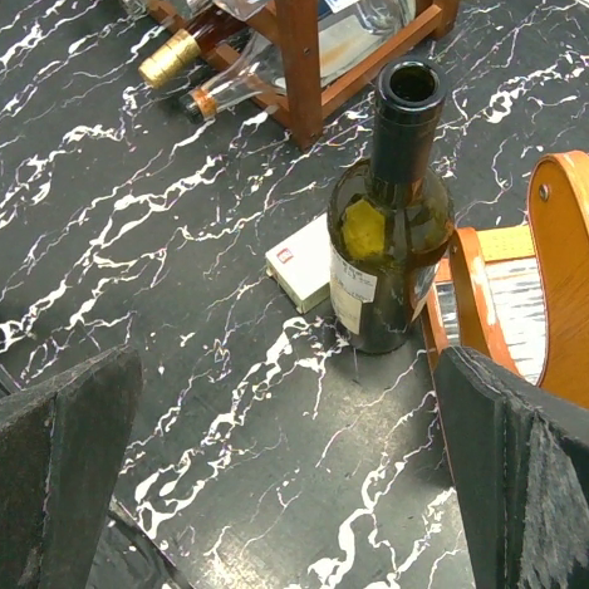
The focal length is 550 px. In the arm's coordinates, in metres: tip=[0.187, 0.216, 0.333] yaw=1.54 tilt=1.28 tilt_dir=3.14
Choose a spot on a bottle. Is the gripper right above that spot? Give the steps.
Bottle: pixel (389, 221)
Going straight down, the gripper lands at: (333, 469)
Error right in the image ≈ 0.040 m
Error up in the image ≈ 0.106 m
Image right, in the arm's axes = (cos(yaw), sin(yaw)) = (cos(1.54), sin(1.54)) = (0.031, 1.000)
Image up, in the arm's axes = (-sin(yaw), cos(yaw)) = (-1.000, 0.031)
Move = error right × image right + error up × image up = 0.040 × (0.031, 1.000) + 0.106 × (-1.000, 0.031) = (-0.105, 0.043) m
New position = tip + move = (0.187, 0.216) + (-0.105, 0.043) = (0.082, 0.259) m
Length of the move = √((-0.105)² + 0.043²) = 0.113 m
Lined up (within 0.02 m)? 0.113 ≥ 0.02, so no
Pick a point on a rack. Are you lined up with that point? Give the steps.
Rack: pixel (312, 102)
Going straight down, the gripper lands at: (333, 469)
Error right in the image ≈ -0.011 m
Error up in the image ≈ 0.318 m
Image right, in the arm's axes = (cos(yaw), sin(yaw)) = (cos(1.54), sin(1.54)) = (0.031, 1.000)
Image up, in the arm's axes = (-sin(yaw), cos(yaw)) = (-1.000, 0.031)
Move = error right × image right + error up × image up = -0.011 × (0.031, 1.000) + 0.318 × (-1.000, 0.031) = (-0.318, -0.001) m
New position = tip + move = (0.187, 0.216) + (-0.318, -0.001) = (-0.131, 0.215) m
Length of the move = √((-0.318)² + (-0.001)²) = 0.318 m
Lined up (within 0.02 m)? 0.318 ≥ 0.02, so no
